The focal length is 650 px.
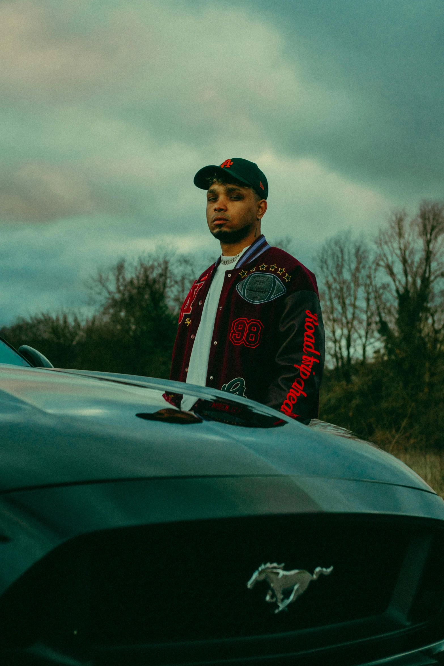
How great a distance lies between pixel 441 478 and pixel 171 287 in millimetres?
26361

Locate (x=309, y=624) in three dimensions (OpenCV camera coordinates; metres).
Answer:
(0.16, 0.53, 1.18)

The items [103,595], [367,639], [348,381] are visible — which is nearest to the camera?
[103,595]

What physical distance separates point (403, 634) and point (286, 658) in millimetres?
329

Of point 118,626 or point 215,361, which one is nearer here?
point 118,626

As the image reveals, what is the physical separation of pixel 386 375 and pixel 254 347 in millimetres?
15835

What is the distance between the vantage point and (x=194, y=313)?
329 centimetres

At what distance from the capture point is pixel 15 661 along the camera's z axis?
91 cm

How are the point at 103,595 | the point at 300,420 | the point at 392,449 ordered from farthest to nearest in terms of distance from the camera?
the point at 392,449 → the point at 300,420 → the point at 103,595

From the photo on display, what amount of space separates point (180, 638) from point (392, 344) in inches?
734

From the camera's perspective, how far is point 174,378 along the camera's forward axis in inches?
132

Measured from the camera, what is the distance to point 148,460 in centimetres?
114

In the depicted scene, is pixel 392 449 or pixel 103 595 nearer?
pixel 103 595

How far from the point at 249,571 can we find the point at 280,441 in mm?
364

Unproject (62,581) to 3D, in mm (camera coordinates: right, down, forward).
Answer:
(-234, 366, 957)

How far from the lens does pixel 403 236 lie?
28.6 meters

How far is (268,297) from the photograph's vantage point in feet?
9.70

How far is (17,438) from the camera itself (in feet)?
3.75

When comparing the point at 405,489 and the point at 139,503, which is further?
the point at 405,489

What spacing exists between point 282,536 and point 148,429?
1.12 feet

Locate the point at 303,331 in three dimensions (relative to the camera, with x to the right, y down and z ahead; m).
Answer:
(0.35, 0.00, 2.79)

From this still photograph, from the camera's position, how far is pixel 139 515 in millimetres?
994

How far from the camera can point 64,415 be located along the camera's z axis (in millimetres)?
1303
